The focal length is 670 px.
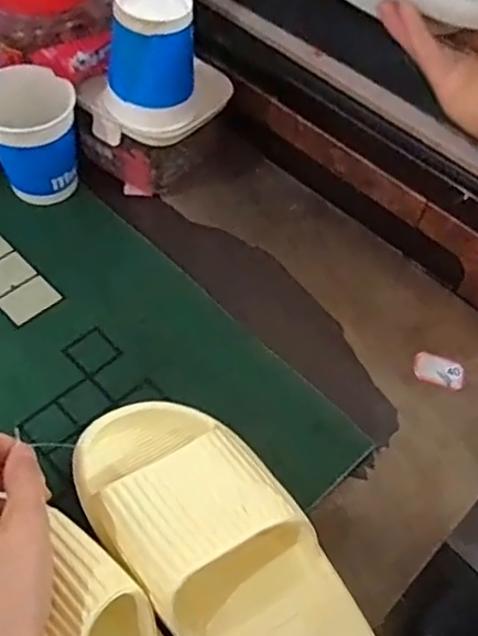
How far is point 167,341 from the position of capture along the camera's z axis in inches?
18.94

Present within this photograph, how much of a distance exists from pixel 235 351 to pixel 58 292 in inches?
5.53

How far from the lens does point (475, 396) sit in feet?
1.567

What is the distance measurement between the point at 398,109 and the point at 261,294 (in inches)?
6.57

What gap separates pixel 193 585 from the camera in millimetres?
352

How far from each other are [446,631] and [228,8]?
1.635ft

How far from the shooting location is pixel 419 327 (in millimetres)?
512

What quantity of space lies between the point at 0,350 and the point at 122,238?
131mm

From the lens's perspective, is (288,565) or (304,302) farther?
(304,302)

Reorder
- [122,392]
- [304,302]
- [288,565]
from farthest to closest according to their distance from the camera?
[304,302], [122,392], [288,565]

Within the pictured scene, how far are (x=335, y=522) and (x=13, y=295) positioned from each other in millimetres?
282

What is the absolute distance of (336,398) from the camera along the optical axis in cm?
46.8

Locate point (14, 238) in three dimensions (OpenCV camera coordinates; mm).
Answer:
(-175, -60, 529)

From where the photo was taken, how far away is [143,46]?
468mm

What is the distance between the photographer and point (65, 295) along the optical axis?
0.501 meters

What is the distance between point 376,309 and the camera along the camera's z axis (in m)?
0.516

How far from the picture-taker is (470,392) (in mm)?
480

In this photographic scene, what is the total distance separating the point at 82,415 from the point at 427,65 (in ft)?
1.057

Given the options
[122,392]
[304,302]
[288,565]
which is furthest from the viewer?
[304,302]

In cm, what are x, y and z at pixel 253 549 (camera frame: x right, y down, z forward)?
(0.9, 13.3, 37.0)

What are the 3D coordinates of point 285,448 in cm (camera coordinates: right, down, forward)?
(3.2, 8.8, 43.9)
